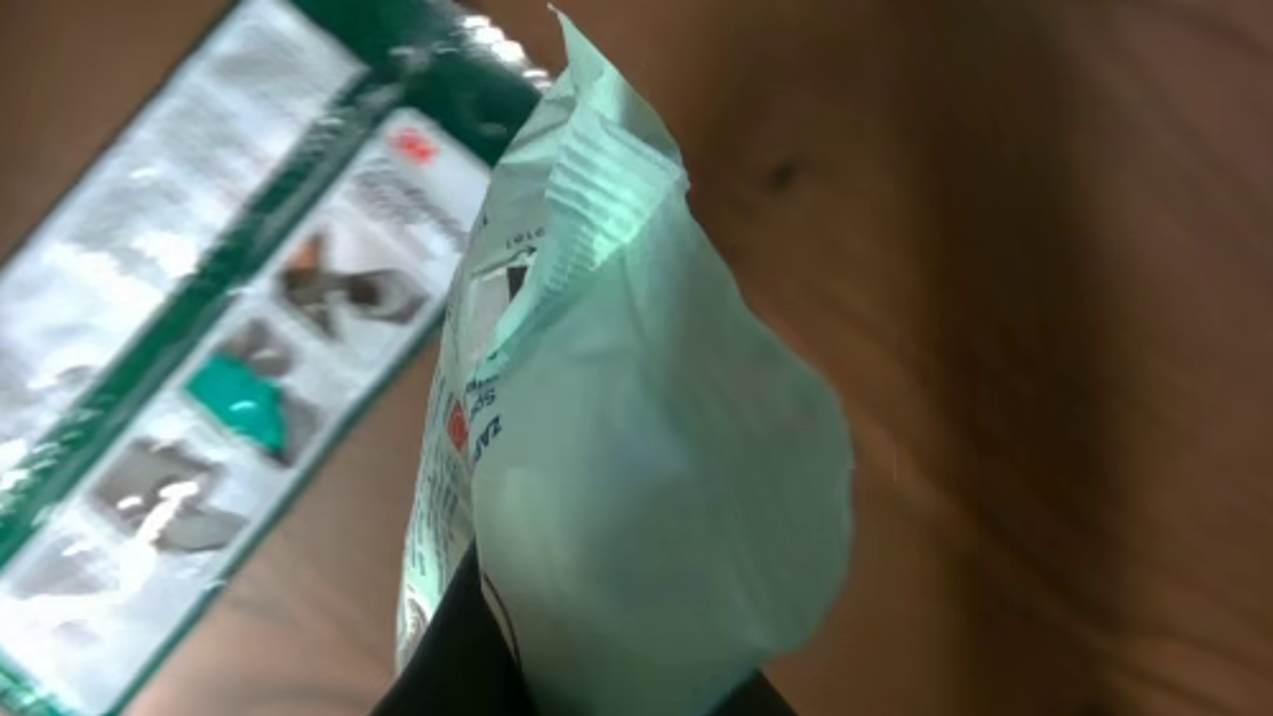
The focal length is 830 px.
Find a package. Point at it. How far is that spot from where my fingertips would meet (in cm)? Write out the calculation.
Where the fingertips would meet: pixel (558, 575), depth ~ 9.5 cm
Package: pixel (34, 513), depth ~ 30.0 cm
Forward = object depth - fingertip depth = 30.0 - 9.5 = 20.5 cm
Right of the fingertips ~ -19.2 cm
Down from the fingertips ~ 5.4 cm
Distance = sqrt(forward**2 + right**2 + down**2) = sqrt(20.5**2 + (-19.2)**2 + 5.4**2) = 28.6 cm
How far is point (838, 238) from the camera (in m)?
0.36
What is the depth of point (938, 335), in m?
0.36
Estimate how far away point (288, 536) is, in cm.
31.5
